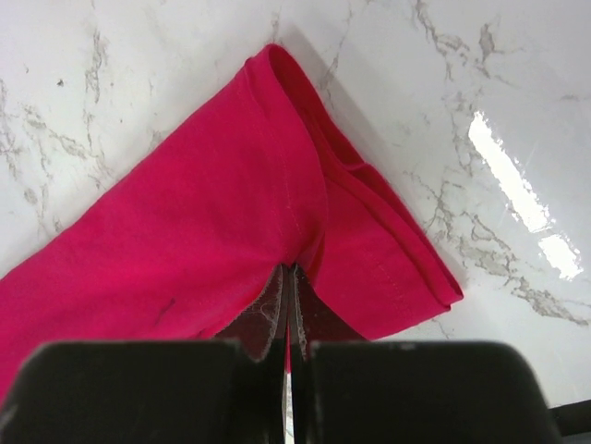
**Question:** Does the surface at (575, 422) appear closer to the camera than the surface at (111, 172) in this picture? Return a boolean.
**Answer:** True

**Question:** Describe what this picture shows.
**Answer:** A black gripper reaches down to a bright pink piece of fabric that lies partly folded on a white, grey-veined marble-look surface.

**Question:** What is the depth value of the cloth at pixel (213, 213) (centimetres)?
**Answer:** 20.0

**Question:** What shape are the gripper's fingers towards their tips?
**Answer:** They taper to narrow, pointed tips.

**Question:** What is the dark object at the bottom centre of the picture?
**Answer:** It is a black gripper with its narrow tips close together.

